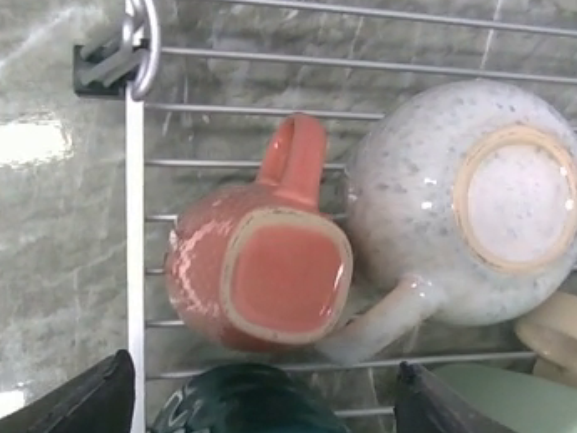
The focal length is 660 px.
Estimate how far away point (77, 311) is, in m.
0.323
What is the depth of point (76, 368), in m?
0.326
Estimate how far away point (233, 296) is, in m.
0.208
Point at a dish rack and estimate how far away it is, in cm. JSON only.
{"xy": [276, 4], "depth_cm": 32.8}
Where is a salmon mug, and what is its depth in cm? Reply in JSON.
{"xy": [256, 259], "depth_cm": 20.8}
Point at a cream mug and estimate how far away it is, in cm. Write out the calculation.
Position in the image: (469, 193)
Endpoints: (408, 100), (472, 325)
Span in the image = √((472 − 408)² + (325 − 100)²) = 234 px
Physical span ≈ 8.8 cm
Depth = focal length × physical span / span in the image = 660 × 8.8 / 234 = 24.8 cm
